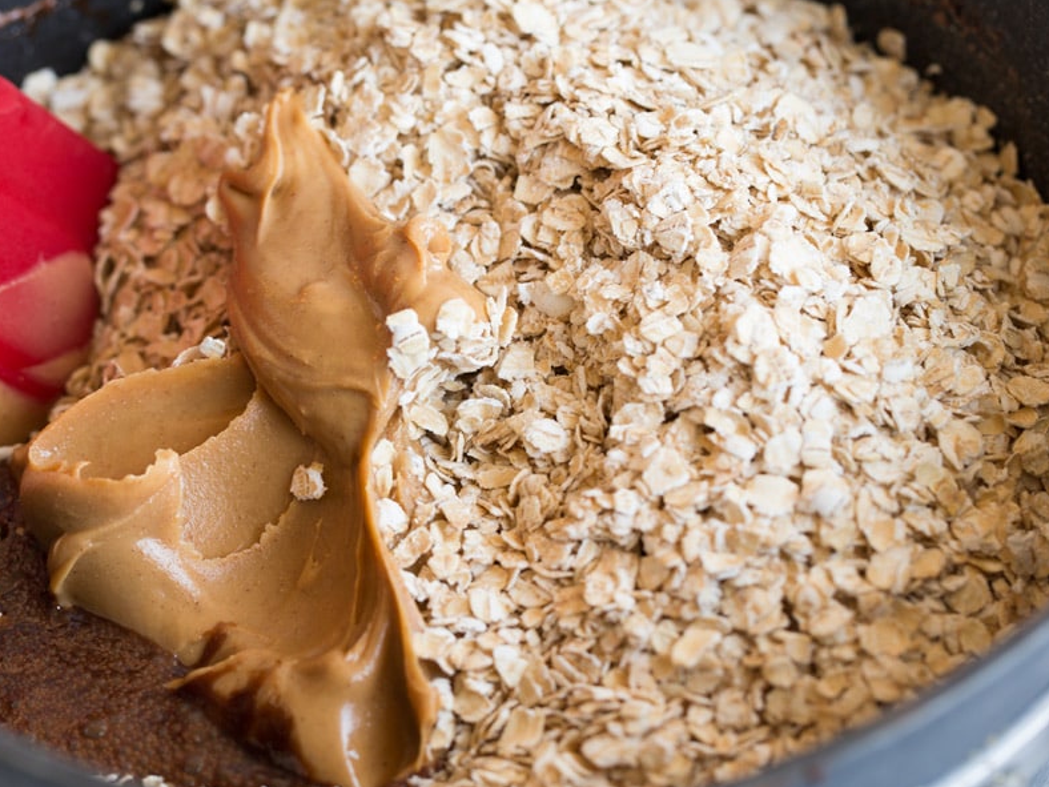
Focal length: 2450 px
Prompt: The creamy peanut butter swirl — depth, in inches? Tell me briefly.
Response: It's roughly 14.4 inches from the lens.

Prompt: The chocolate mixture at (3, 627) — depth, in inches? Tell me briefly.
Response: It's roughly 14.5 inches from the lens.

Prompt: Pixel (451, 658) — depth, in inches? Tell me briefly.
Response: It's roughly 13.6 inches from the lens.

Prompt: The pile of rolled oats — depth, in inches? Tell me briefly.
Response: It's roughly 13.9 inches from the lens.

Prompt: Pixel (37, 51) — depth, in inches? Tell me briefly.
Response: It's roughly 17.3 inches from the lens.

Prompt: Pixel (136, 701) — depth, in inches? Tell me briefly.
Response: It's roughly 14.0 inches from the lens.

